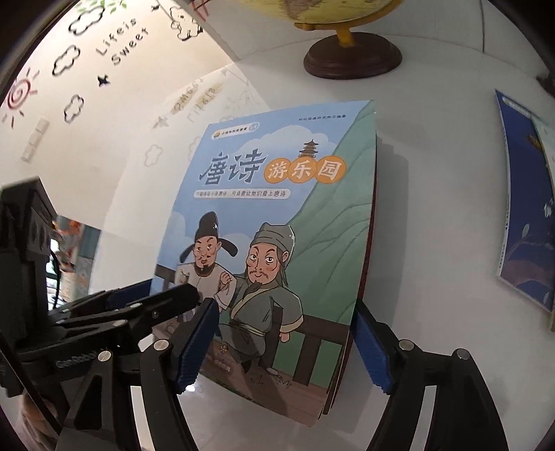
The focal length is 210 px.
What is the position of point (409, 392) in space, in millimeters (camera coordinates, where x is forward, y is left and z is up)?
(47, -43, -48)

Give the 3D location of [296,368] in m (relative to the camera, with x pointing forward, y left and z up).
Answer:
(0.109, -0.010, -0.072)

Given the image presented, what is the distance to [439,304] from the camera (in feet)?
0.379

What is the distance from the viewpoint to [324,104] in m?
0.150

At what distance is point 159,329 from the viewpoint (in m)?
0.162

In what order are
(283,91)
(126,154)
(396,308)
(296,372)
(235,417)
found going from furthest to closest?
(126,154) → (283,91) → (235,417) → (396,308) → (296,372)

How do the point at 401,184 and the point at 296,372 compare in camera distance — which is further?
the point at 401,184

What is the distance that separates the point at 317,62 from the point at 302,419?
0.362m

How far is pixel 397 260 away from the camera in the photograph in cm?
13.8

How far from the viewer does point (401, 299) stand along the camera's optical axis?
0.130 m

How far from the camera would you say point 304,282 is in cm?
12.2

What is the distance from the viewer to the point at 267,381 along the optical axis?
11.4 centimetres

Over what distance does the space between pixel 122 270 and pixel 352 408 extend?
38.6cm

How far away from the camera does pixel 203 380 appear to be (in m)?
0.180

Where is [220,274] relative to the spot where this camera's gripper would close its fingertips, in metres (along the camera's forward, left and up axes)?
(0.018, 0.042, 0.015)

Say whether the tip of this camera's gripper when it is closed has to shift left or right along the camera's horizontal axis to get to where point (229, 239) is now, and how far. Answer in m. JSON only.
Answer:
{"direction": "left", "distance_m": 0.037}

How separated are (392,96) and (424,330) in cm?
22.7

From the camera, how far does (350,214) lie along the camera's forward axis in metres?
0.120

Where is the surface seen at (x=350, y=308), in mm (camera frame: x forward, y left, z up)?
(106, -39, -34)

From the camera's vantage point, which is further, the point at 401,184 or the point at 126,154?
the point at 126,154

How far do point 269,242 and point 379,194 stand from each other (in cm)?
9.6

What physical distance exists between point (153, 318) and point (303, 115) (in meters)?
0.187

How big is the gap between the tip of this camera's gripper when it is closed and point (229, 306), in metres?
0.036

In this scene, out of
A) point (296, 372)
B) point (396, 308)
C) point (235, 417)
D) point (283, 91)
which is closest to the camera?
point (296, 372)

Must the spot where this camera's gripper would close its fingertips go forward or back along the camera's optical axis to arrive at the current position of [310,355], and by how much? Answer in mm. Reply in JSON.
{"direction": "back", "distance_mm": 21}

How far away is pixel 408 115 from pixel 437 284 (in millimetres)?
161

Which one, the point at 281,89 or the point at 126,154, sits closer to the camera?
the point at 281,89
